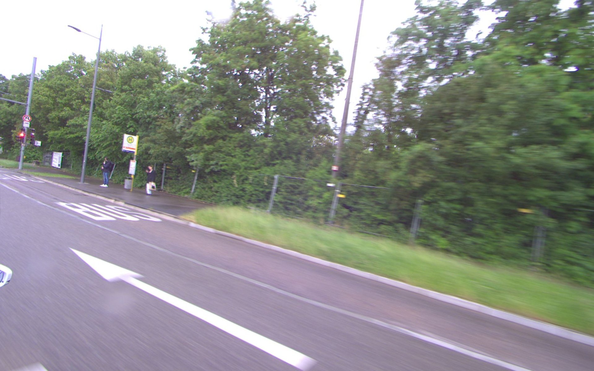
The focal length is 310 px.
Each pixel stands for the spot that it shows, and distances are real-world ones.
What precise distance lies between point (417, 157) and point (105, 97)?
29.8 metres

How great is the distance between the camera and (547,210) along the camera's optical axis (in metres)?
9.13

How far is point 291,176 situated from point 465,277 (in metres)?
10.5

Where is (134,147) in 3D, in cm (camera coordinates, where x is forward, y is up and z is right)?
(1883, 278, -1011)

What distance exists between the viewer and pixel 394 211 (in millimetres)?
12357

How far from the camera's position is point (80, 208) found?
35.8ft

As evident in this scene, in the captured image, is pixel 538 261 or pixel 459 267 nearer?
pixel 459 267

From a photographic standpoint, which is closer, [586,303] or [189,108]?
[586,303]

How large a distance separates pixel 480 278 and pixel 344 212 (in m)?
7.17

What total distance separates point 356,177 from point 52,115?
31.0 m

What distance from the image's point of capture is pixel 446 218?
10.8m

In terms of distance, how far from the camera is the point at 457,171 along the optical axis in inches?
429

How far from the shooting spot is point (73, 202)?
12076mm

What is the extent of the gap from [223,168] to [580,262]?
1425cm

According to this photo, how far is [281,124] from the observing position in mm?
16150

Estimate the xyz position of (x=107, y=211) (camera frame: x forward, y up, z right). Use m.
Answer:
(11.06, -0.61, -6.93)

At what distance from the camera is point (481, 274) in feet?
20.8

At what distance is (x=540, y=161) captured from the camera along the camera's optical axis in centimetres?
836

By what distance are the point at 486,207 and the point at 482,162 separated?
82.4 inches

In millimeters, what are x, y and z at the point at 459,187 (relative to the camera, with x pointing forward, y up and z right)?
(10200, 194, 5382)

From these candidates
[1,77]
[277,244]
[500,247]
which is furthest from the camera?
[1,77]

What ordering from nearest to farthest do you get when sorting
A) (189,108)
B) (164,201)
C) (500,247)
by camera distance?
(500,247), (164,201), (189,108)

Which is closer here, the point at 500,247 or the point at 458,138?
the point at 500,247
